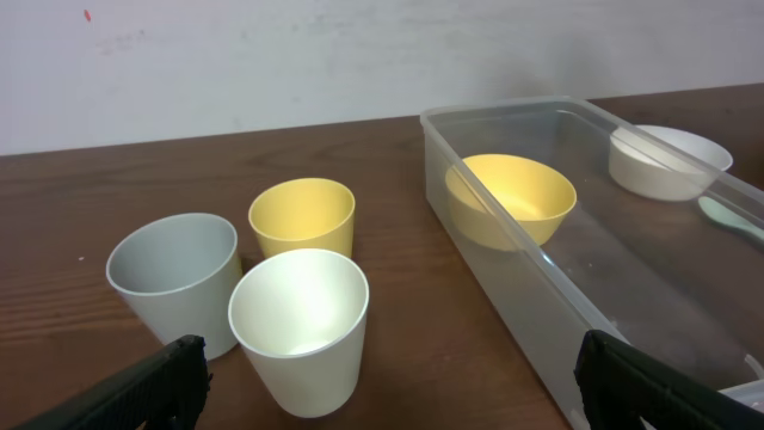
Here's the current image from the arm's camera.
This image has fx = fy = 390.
the container at x=640, y=274 left/right of gripper ... Right
TCP-closest the yellow cup at x=303, y=209 or the yellow bowl at x=529, y=186 ... The yellow cup
the container at x=640, y=274 depth ... 33.8 cm
